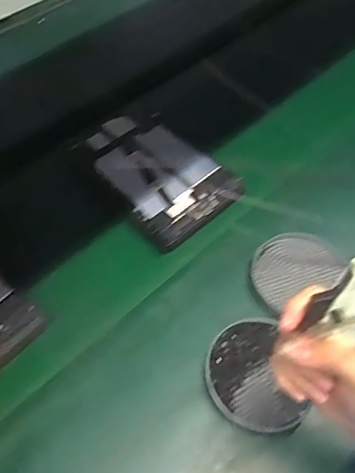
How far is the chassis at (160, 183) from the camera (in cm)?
68.0
